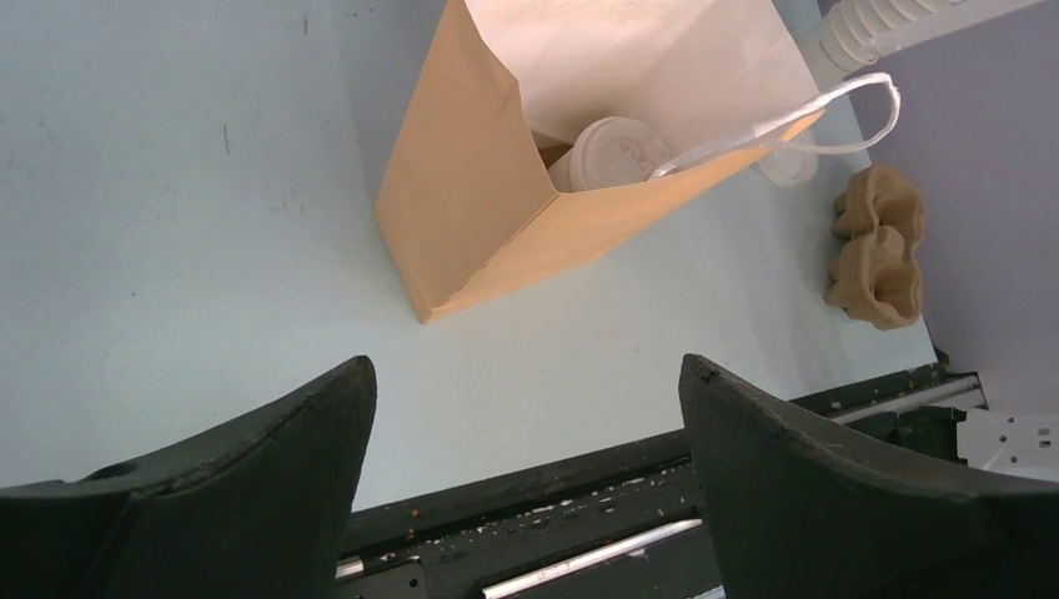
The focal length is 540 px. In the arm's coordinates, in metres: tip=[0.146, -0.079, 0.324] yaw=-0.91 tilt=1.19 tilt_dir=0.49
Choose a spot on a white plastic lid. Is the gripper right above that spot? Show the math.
White plastic lid: pixel (620, 150)
Going straight down, the gripper lands at: (375, 423)
Offset right in the picture ≈ 0.152 m
Offset up in the picture ≈ 0.202 m
Picture right, in the arm's axes = (cos(yaw), sin(yaw)) = (cos(-0.91), sin(-0.91)) = (0.614, -0.790)
Picture up, in the arm's axes = (-sin(yaw), cos(yaw)) = (0.790, 0.614)
Move = offset right * picture right + offset up * picture up = 0.152 * (0.614, -0.790) + 0.202 * (0.790, 0.614) = (0.253, 0.004) m
Target = tip + move = (0.146, -0.079) + (0.253, 0.004) = (0.399, -0.075) m
Distance to move = sqrt(0.253^2 + 0.004^2) = 0.253 m
Lined up (within 0.02 m)? 0.253 >= 0.02, so no
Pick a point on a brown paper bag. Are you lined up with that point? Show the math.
Brown paper bag: pixel (487, 231)
Going straight down, the gripper lands at: (375, 423)
Offset right in the picture ≈ 0.030 m
Offset up in the picture ≈ 0.096 m
Picture right, in the arm's axes = (cos(yaw), sin(yaw)) = (cos(-0.91), sin(-0.91)) = (0.614, -0.790)
Picture up, in the arm's axes = (-sin(yaw), cos(yaw)) = (0.790, 0.614)
Move = offset right * picture right + offset up * picture up = 0.030 * (0.614, -0.790) + 0.096 * (0.790, 0.614) = (0.094, 0.035) m
Target = tip + move = (0.146, -0.079) + (0.094, 0.035) = (0.240, -0.044) m
Distance to move = sqrt(0.094^2 + 0.035^2) = 0.100 m
Lined up (within 0.02 m)? 0.100 >= 0.02, so no
